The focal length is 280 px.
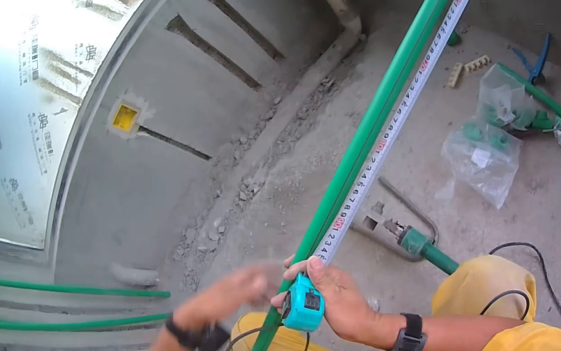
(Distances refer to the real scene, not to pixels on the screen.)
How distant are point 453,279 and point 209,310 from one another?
1.206ft

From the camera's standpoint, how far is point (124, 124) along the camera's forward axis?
0.855 m

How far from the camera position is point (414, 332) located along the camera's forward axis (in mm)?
257

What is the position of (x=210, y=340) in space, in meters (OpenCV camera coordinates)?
(-0.121, 0.249, 0.367)

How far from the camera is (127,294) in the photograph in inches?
44.38

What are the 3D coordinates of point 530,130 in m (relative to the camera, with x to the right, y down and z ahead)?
(0.645, -0.138, 0.503)

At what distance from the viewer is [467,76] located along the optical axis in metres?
0.665

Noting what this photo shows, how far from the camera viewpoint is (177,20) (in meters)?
0.804

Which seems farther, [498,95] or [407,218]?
[407,218]

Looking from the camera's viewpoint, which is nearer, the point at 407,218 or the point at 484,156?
the point at 484,156

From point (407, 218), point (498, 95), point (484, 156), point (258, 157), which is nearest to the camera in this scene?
point (498, 95)

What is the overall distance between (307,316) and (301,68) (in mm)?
1055

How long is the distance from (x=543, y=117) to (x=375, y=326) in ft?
2.324

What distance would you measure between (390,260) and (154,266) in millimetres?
1105

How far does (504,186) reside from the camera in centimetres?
49.9

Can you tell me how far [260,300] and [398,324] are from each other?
0.778 ft

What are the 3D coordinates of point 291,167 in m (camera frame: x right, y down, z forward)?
(0.038, -0.026, 0.945)

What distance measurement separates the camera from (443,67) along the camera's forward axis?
72.7 cm

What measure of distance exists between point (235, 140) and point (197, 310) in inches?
35.65

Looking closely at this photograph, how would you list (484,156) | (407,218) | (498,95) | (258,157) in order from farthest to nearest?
(258,157) → (407,218) → (484,156) → (498,95)

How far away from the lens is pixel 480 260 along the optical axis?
0.327 m

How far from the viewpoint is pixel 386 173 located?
2.443 ft

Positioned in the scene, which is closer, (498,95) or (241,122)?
(498,95)
